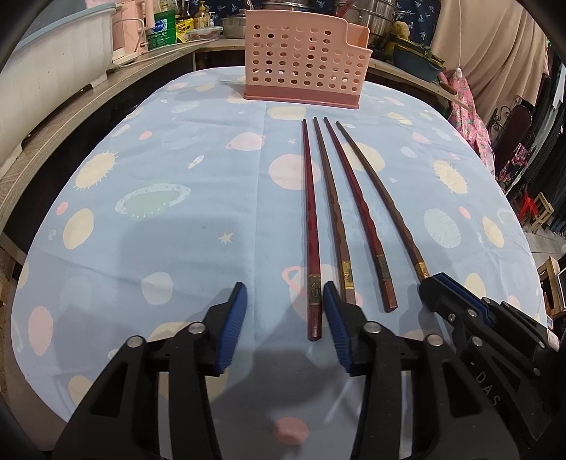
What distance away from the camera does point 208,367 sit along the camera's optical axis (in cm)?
6.1

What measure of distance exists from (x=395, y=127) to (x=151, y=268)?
0.350 m

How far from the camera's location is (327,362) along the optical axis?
10.5 cm

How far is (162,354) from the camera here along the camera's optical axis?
2.53 inches

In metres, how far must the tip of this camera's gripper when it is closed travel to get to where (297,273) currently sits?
0.012

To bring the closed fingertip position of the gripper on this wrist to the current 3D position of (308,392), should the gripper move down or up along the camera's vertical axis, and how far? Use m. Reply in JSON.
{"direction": "down", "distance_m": 0.055}

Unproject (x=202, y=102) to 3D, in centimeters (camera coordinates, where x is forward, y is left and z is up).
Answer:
(27.3, 12.3, 19.3)

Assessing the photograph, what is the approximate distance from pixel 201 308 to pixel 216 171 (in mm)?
120

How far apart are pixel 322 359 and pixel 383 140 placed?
0.841 ft

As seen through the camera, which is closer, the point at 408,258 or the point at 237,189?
the point at 408,258

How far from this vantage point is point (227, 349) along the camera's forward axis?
0.243 ft

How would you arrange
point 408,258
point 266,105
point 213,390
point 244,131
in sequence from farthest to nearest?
1. point 266,105
2. point 244,131
3. point 408,258
4. point 213,390

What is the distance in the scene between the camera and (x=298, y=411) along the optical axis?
0.287 ft

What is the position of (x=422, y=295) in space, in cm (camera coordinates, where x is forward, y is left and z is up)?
(12.7, -9.9, -4.7)

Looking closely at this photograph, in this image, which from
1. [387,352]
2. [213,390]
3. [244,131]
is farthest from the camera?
[244,131]

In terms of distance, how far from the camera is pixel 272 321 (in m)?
0.118

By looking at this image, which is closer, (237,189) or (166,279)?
(166,279)

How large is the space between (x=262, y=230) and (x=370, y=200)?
98 millimetres

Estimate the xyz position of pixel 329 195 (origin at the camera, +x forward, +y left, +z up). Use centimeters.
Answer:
(17.6, -3.8, 2.8)

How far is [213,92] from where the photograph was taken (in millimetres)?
299

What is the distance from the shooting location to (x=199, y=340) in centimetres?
6.9

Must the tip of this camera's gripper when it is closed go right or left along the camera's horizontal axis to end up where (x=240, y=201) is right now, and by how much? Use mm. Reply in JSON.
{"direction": "left", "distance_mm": 34}

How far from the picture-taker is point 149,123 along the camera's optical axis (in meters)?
0.238

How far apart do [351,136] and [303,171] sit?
97 mm

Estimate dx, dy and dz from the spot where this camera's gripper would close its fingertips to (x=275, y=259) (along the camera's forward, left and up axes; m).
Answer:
(0.010, 0.005, 0.015)

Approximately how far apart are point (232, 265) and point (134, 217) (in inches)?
3.83

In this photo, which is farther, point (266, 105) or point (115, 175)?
point (266, 105)
